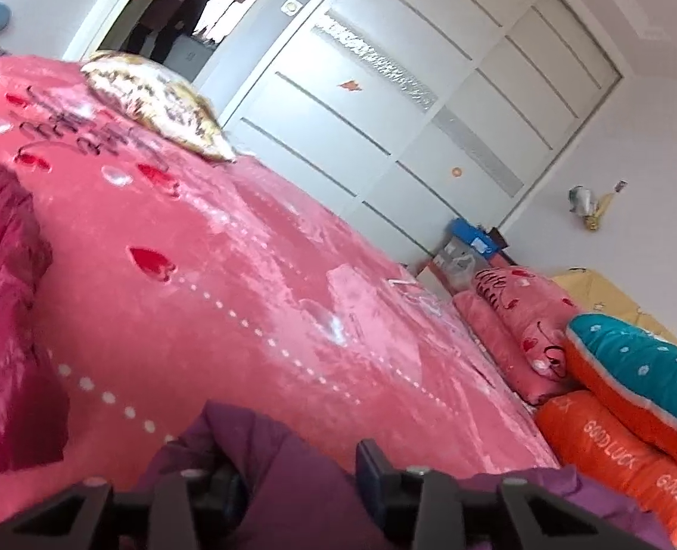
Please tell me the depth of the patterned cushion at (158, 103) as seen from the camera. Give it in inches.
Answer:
Its depth is about 30.6 inches.
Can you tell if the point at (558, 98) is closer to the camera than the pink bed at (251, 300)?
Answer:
no
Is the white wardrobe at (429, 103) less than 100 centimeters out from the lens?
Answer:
no
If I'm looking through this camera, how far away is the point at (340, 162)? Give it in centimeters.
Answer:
It's about 234.0 centimeters away.
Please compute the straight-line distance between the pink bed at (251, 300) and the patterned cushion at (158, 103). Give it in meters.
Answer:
Approximately 0.531 meters.
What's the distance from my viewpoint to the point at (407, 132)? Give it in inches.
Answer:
91.3 inches from the camera.
